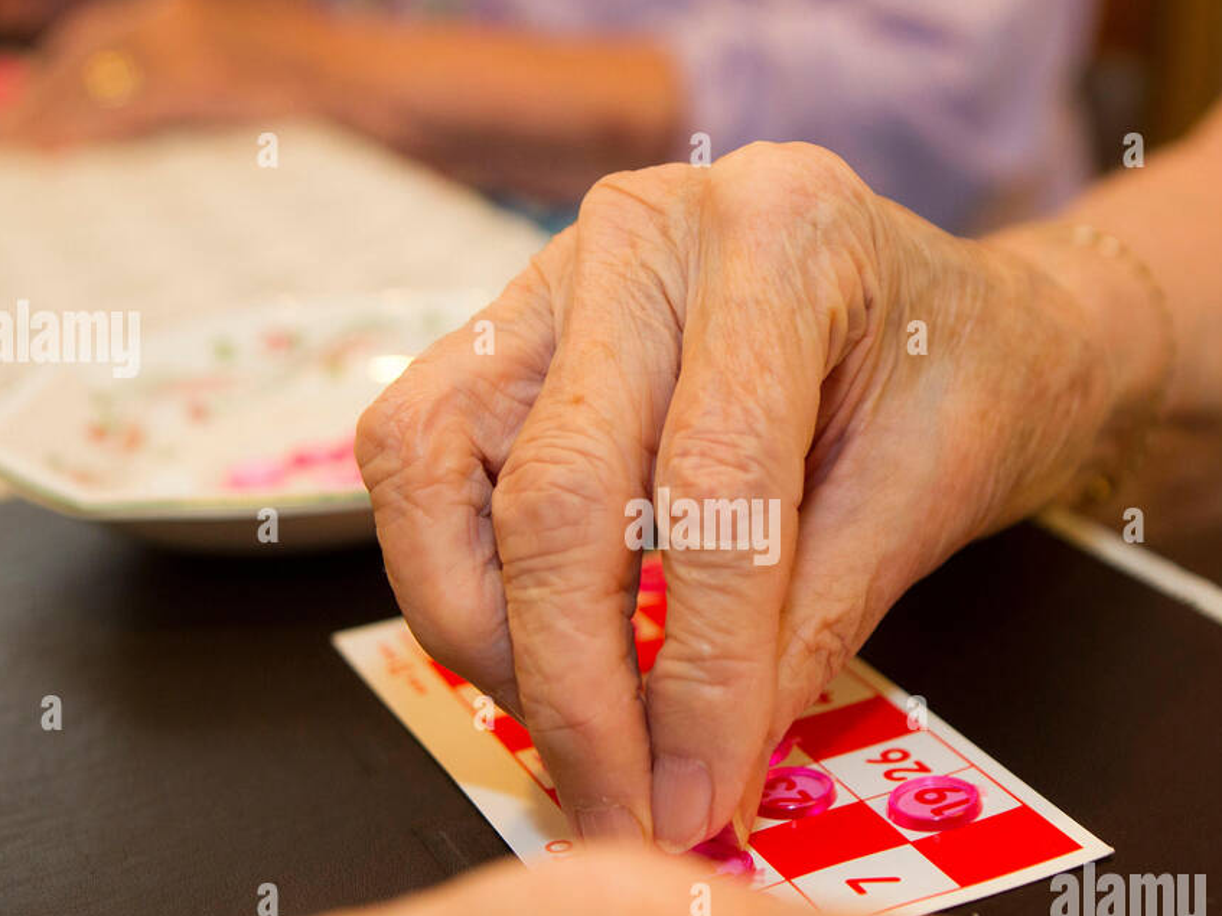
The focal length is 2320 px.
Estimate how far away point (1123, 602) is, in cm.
42.6
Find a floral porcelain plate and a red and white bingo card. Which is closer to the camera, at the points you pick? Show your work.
Floral porcelain plate: at (208, 421), depth ≈ 50.8 cm
Red and white bingo card: at (817, 792), depth ≈ 37.5 cm
Depths: 37.5 < 50.8
Closer to the camera: red and white bingo card
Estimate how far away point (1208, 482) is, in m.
0.528
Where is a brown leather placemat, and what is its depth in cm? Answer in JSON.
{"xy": [375, 820], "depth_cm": 37.5}
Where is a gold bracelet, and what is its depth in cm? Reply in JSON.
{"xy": [1165, 372], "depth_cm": 48.2}
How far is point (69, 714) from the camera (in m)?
0.411
